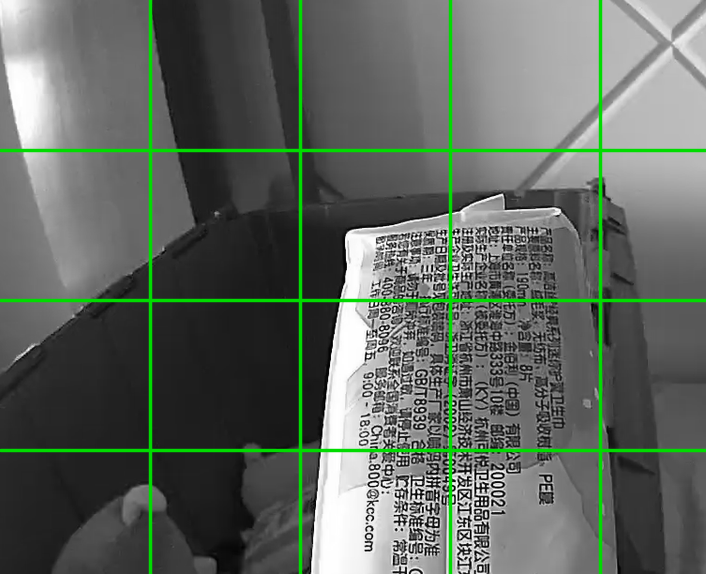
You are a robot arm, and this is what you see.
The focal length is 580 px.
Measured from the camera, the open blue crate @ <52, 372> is 16 in away.
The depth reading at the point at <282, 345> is 27 in.
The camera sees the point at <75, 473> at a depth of 16 in.
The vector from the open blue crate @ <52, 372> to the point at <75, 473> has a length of 3 in.
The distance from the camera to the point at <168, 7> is 24 in.
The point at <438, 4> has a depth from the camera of 25 in.
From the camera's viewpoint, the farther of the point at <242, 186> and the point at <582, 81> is the point at <242, 186>.
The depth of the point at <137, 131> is 26 in.
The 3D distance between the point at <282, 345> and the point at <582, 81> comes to 18 in.
